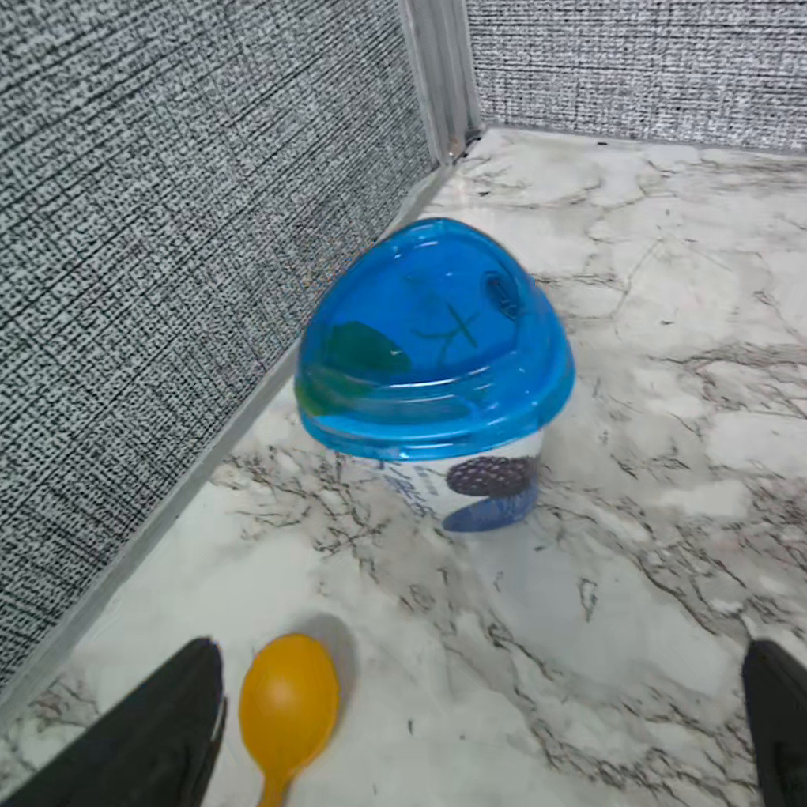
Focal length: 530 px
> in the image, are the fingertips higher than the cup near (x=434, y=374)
No.
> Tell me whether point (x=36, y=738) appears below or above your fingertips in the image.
Below.
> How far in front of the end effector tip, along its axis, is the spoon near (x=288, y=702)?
6.1 centimeters.
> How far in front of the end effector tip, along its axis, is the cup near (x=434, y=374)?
8.0 centimeters.
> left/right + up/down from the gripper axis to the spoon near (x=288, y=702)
6.8 centimeters to the left / 10.6 centimeters down.
